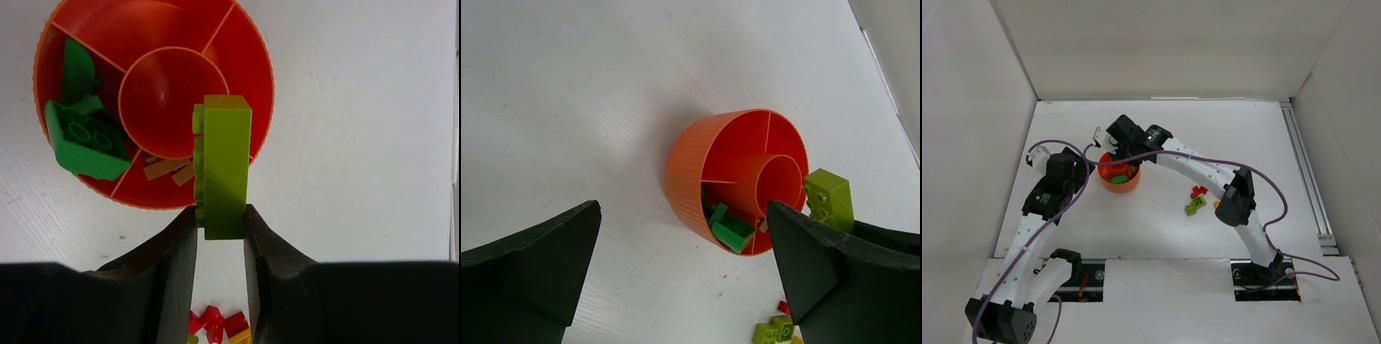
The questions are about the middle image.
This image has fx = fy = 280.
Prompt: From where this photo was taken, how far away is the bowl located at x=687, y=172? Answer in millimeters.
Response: 265

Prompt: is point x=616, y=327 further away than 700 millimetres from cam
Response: No

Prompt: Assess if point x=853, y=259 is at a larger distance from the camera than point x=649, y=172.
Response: No

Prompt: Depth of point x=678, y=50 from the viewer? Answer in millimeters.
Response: 322

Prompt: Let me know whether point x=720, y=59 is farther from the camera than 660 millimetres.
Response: No

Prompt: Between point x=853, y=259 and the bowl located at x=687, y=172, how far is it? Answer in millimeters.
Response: 201

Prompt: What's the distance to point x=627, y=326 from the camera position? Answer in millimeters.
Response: 324

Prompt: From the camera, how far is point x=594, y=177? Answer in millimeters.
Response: 288

